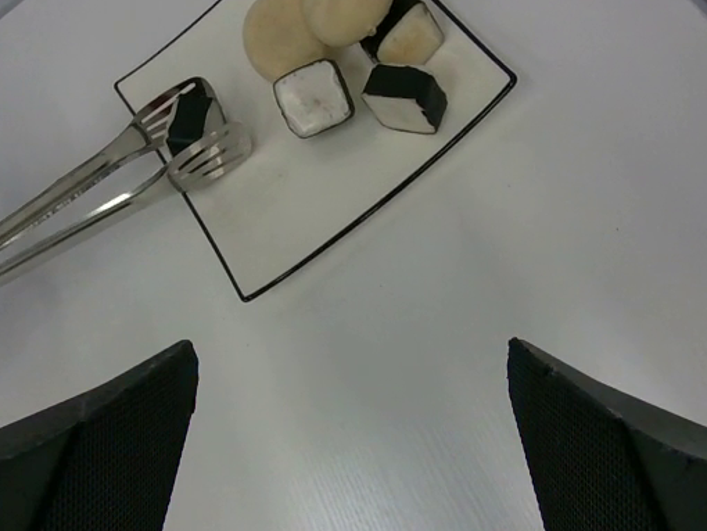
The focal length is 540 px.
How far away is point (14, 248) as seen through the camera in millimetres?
445

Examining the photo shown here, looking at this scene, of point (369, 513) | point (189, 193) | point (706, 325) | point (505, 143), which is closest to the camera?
point (706, 325)

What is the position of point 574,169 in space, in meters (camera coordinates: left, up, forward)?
(-0.130, 0.056, 0.317)

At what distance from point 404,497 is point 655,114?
0.862ft

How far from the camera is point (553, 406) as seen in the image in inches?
4.47

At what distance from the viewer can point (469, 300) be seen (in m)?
0.32

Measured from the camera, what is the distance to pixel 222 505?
1.122ft

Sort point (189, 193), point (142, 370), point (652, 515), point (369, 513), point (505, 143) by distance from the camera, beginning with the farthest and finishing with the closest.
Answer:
point (189, 193) > point (505, 143) > point (369, 513) > point (142, 370) > point (652, 515)

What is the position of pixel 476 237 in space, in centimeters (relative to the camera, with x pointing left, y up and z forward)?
(-7.4, 1.7, 32.7)

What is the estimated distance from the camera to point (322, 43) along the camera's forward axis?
35.5cm

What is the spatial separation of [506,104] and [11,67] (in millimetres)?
445

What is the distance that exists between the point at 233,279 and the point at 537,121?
0.22 m

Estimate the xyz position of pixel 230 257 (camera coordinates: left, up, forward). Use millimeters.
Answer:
(85, 6, 377)

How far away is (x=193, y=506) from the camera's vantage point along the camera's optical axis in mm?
349

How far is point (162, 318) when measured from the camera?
0.39 meters

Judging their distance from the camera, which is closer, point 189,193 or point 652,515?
point 652,515

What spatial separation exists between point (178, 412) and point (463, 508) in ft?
0.72

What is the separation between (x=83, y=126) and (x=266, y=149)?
7.10 inches

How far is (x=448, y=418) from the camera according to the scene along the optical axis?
1.016 ft

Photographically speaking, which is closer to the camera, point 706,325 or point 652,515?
point 652,515

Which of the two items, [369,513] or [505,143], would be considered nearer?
[369,513]

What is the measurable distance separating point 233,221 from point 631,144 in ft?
0.84

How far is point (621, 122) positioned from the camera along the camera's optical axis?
1.031 ft
